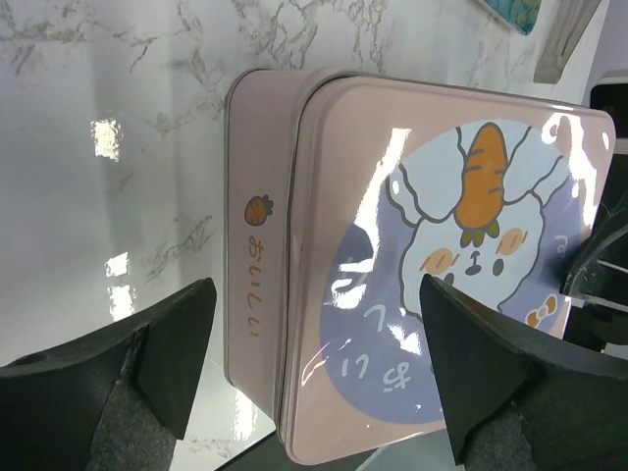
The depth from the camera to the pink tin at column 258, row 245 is 16.5 centimeters.
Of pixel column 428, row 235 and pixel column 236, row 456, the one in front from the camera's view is pixel column 428, row 235.
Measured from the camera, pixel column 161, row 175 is 16.2 centimeters away.
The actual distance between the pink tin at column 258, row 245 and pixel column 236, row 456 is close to 16.6 centimeters.
